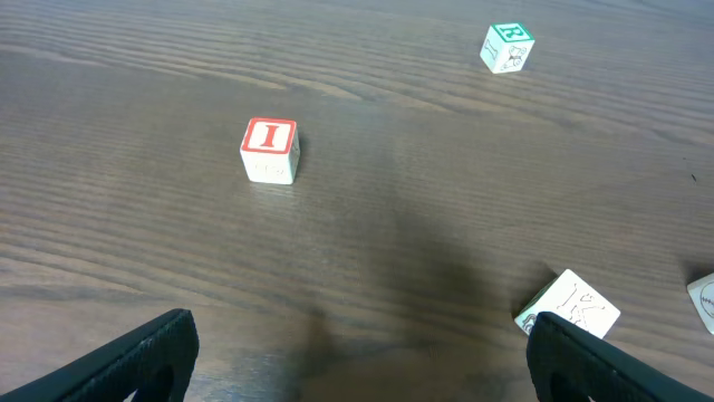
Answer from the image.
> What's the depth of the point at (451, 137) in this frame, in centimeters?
27.8 cm.
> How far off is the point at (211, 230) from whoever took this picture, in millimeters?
223 mm.
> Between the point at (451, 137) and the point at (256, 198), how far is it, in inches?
6.0 in.
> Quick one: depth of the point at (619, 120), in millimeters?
299 mm.
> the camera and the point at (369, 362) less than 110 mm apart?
No.
